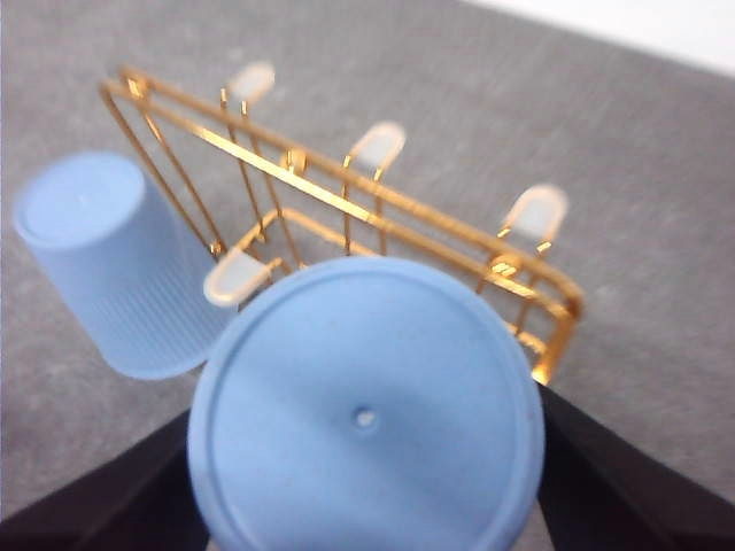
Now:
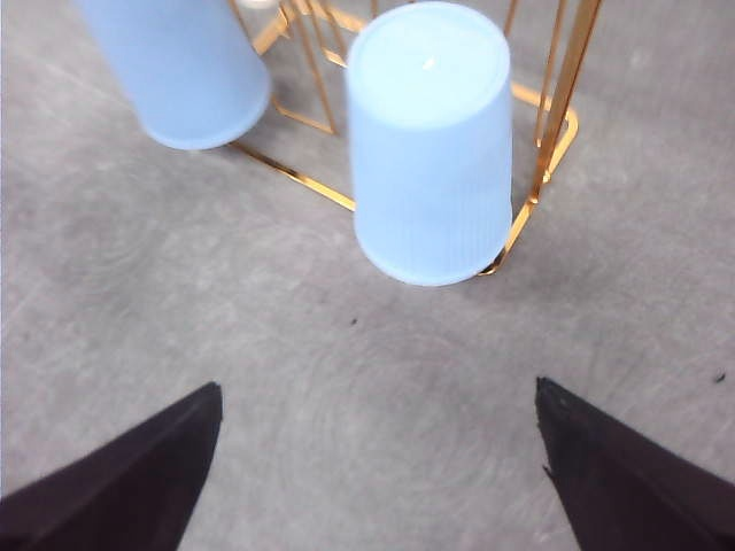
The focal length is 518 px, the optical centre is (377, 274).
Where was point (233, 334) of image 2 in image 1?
out of view
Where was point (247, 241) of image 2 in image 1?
hidden
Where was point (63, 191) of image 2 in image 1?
[8, 396]
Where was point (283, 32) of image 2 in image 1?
[258, 233]
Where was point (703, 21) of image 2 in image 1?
[668, 253]
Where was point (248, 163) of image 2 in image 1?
hidden
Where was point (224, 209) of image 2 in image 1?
hidden
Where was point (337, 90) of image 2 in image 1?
hidden
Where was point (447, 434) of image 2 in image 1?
out of view
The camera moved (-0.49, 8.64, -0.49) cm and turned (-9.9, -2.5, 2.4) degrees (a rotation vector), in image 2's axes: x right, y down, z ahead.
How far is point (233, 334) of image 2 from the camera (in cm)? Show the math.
In image 1: out of view, so can't triangulate
Estimated depth ≈ 30.7 cm
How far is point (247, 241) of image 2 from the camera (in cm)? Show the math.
In image 1: hidden, so can't triangulate
Estimated depth ≈ 33.0 cm
